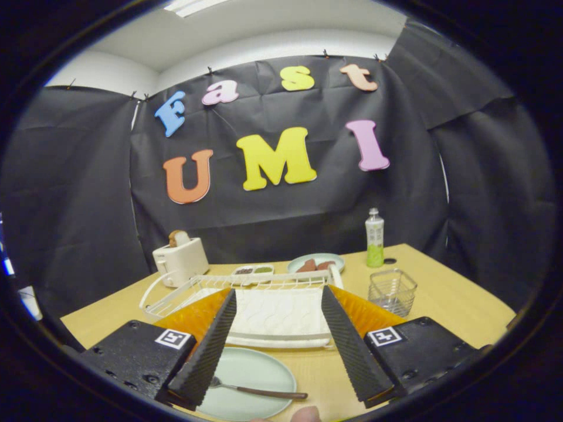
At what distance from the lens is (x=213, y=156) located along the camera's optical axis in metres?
0.904

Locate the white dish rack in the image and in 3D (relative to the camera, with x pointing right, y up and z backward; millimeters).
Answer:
(261, 311), at (-43, -257, -364)

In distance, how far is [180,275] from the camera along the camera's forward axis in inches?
21.71

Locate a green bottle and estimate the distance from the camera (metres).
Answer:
[374,238], 0.532 metres

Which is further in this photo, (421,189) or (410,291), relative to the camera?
(421,189)

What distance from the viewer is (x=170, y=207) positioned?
924 millimetres

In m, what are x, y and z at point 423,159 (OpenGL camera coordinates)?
(0.757, 0.320, -0.759)

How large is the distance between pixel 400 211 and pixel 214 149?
3.335ft

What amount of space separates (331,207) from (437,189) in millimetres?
631

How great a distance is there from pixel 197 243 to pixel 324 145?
2.520ft

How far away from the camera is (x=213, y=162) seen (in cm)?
90.5

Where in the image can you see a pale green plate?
[244, 381]

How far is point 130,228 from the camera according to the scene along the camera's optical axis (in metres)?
0.837

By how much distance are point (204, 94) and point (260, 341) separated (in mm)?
1348

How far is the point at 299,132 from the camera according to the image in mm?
869

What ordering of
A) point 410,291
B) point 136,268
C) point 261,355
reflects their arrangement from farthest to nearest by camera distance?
point 136,268
point 410,291
point 261,355

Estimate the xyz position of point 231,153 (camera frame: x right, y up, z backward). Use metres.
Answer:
(-0.253, 0.335, -0.899)

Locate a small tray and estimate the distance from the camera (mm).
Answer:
(253,270), 692 mm

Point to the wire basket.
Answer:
(392, 292)

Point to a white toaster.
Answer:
(180, 259)

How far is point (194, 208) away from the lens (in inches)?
36.26

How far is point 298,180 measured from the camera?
87.1 centimetres
